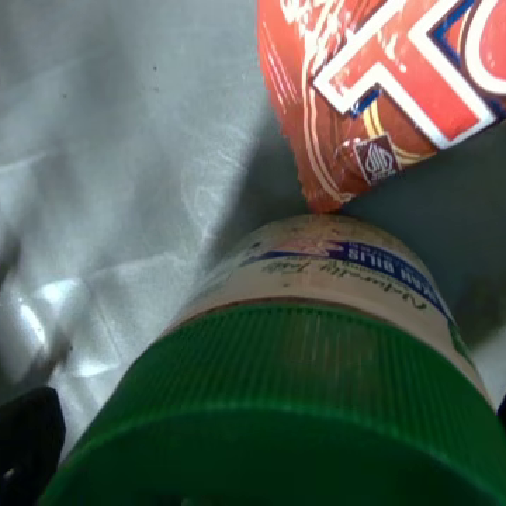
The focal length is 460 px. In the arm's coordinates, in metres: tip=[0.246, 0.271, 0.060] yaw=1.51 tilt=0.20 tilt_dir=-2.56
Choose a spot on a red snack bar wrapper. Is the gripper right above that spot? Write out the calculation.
Red snack bar wrapper: at (398, 75)
Spot straight below the gripper: (289, 324)
Offset right in the picture: about 0.023 m
Offset up in the picture: about 0.069 m
Picture right, in the arm's axes = (cos(yaw), sin(yaw)) = (cos(1.51), sin(1.51)) = (0.061, 0.998)
Picture up, in the arm's axes = (-sin(yaw), cos(yaw)) = (-0.998, 0.061)
Move = offset right * picture right + offset up * picture up = 0.023 * (0.061, 0.998) + 0.069 * (-0.998, 0.061) = (-0.067, 0.027) m
Target = tip + move = (0.246, 0.271) + (-0.067, 0.027) = (0.179, 0.298) m
Length of the move = sqrt((-0.067)^2 + 0.027^2) = 0.072 m
Lined up (within 0.02 m)? 0.072 >= 0.02, so no
